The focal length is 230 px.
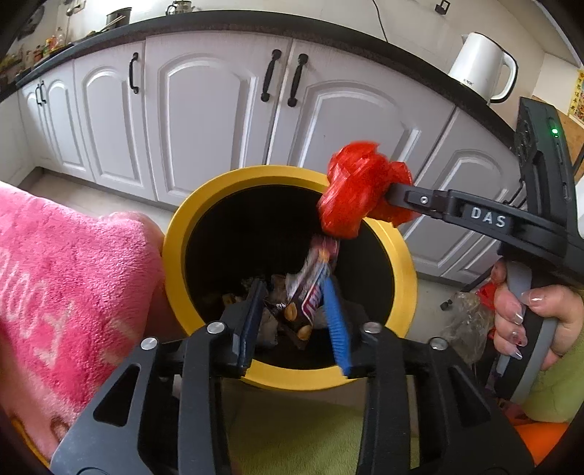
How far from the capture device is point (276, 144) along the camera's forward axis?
1.768 ft

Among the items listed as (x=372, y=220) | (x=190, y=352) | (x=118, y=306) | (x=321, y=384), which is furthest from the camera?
(x=372, y=220)

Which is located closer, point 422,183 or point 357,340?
point 357,340

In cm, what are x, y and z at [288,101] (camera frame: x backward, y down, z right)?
(-44.4, -29.3, -0.6)

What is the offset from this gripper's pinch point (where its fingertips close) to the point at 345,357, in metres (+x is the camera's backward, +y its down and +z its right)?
(0.060, 0.010, 0.020)

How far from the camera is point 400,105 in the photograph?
0.41 m

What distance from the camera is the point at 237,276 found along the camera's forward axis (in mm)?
410

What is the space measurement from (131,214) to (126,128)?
61.7 cm

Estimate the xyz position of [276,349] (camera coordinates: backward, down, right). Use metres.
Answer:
(-0.350, 0.200, -0.026)

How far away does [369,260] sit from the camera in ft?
0.99

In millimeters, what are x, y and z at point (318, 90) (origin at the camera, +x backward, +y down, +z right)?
(-421, -313, 60)

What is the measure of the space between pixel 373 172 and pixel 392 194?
2.5cm

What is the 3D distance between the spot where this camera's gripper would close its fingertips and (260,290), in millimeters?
25

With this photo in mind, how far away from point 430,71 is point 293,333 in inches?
23.16

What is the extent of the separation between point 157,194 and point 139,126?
284mm

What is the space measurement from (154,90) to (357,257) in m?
0.65

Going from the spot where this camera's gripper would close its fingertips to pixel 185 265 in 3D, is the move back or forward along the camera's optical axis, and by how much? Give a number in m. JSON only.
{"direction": "forward", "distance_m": 0.068}

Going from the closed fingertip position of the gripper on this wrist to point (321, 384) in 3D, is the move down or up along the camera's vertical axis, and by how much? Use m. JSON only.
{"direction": "down", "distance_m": 0.079}

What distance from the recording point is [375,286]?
0.933 ft

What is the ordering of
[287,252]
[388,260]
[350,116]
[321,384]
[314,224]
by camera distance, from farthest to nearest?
[350,116], [287,252], [314,224], [388,260], [321,384]

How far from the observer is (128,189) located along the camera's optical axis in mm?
735

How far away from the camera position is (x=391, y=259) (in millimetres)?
263

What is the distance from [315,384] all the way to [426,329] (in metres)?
0.87

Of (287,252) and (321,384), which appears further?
(287,252)

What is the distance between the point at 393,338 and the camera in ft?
0.23

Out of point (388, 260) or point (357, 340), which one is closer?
point (357, 340)

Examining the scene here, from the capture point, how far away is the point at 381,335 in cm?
7.2
